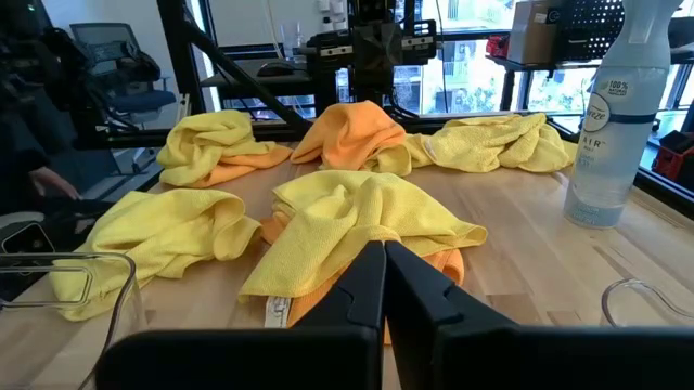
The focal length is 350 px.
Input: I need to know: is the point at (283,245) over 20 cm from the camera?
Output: Yes
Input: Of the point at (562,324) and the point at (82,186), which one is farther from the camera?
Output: The point at (82,186)
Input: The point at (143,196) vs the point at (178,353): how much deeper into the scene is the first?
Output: ~38.1 cm
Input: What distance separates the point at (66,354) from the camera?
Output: ~27.8 cm
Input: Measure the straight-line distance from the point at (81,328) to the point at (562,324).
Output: ~40.5 cm
